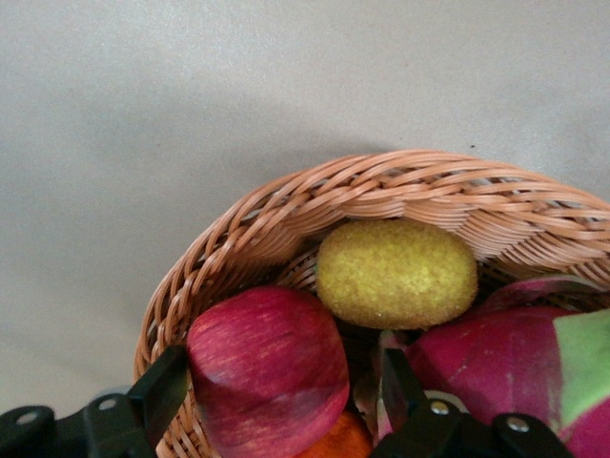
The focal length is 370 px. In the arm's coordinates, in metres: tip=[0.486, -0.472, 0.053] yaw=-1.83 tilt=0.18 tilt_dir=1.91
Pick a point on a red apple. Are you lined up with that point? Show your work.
Red apple: at (268, 368)
Going straight down, the gripper lands at: (284, 372)
Error right in the image ≈ 0.000 m
Error up in the image ≈ 0.017 m
Image right, in the arm's axes = (cos(yaw), sin(yaw)) = (cos(-1.83), sin(-1.83)) = (-0.256, -0.967)
Image up, in the arm's axes = (-sin(yaw), cos(yaw)) = (0.967, -0.256)
Move = error right × image right + error up × image up = 0.000 × (-0.256, -0.967) + 0.017 × (0.967, -0.256) = (0.016, -0.004) m
Goal = tip + move = (0.486, -0.472) + (0.016, -0.004) = (0.502, -0.476) m
Distance to move = √(0.016² + (-0.004)²) = 0.016 m
Lined up (within 0.02 m)? 0.016 < 0.02, so yes
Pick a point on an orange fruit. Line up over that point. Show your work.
Orange fruit: at (335, 443)
Going straight down, the gripper lands at: (284, 372)
Error right in the image ≈ 0.022 m
Error up in the image ≈ -0.037 m
Image right, in the arm's axes = (cos(yaw), sin(yaw)) = (cos(-1.83), sin(-1.83)) = (-0.256, -0.967)
Image up, in the arm's axes = (-sin(yaw), cos(yaw)) = (0.967, -0.256)
Move = error right × image right + error up × image up = 0.022 × (-0.256, -0.967) + (-0.037) × (0.967, -0.256) = (-0.041, -0.012) m
Goal = tip + move = (0.486, -0.472) + (-0.041, -0.012) = (0.445, -0.484) m
Distance to move = √((-0.041)² + (-0.012)²) = 0.043 m
Already lined up (within 0.02 m)? 0.043 ≥ 0.02, so no
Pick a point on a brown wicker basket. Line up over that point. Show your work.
Brown wicker basket: at (401, 181)
Going straight down, the gripper lands at: (284, 372)
Error right in the image ≈ 0.048 m
Error up in the image ≈ 0.084 m
Image right, in the arm's axes = (cos(yaw), sin(yaw)) = (cos(-1.83), sin(-1.83)) = (-0.256, -0.967)
Image up, in the arm's axes = (-sin(yaw), cos(yaw)) = (0.967, -0.256)
Move = error right × image right + error up × image up = 0.048 × (-0.256, -0.967) + 0.084 × (0.967, -0.256) = (0.069, -0.068) m
Goal = tip + move = (0.486, -0.472) + (0.069, -0.068) = (0.555, -0.540) m
Distance to move = √(0.069² + (-0.068)²) = 0.097 m
Already lined up (within 0.02 m)? 0.097 ≥ 0.02, so no
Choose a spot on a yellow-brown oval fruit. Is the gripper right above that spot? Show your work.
Yellow-brown oval fruit: at (397, 274)
Going straight down, the gripper lands at: (284, 372)
Error right in the image ≈ 0.047 m
Error up in the image ≈ 0.050 m
Image right, in the arm's axes = (cos(yaw), sin(yaw)) = (cos(-1.83), sin(-1.83)) = (-0.256, -0.967)
Image up, in the arm's axes = (-sin(yaw), cos(yaw)) = (0.967, -0.256)
Move = error right × image right + error up × image up = 0.047 × (-0.256, -0.967) + 0.050 × (0.967, -0.256) = (0.036, -0.058) m
Goal = tip + move = (0.486, -0.472) + (0.036, -0.058) = (0.522, -0.530) m
Distance to move = √(0.036² + (-0.058)²) = 0.068 m
Lined up (within 0.02 m)? 0.068 ≥ 0.02, so no
